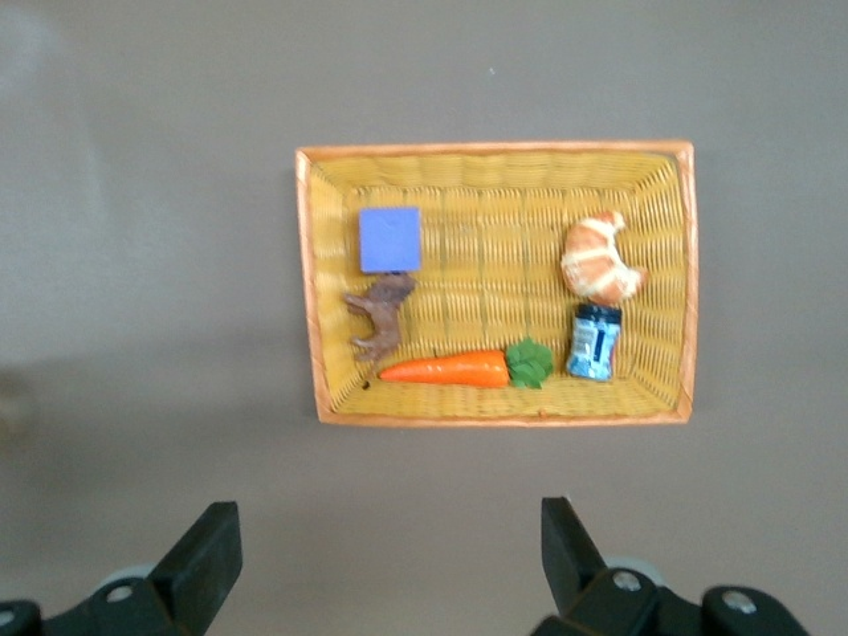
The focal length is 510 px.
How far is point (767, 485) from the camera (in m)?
0.599
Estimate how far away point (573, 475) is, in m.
0.604
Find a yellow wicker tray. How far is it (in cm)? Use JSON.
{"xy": [498, 204], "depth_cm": 56.6}
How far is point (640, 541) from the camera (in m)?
0.610
